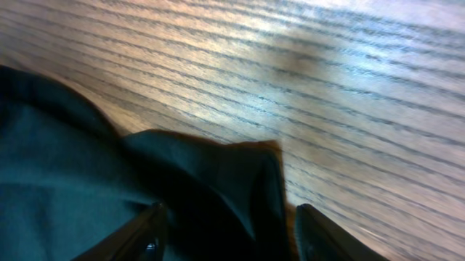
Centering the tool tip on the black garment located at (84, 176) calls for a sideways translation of 74mm left.
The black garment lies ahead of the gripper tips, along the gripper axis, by 26mm.
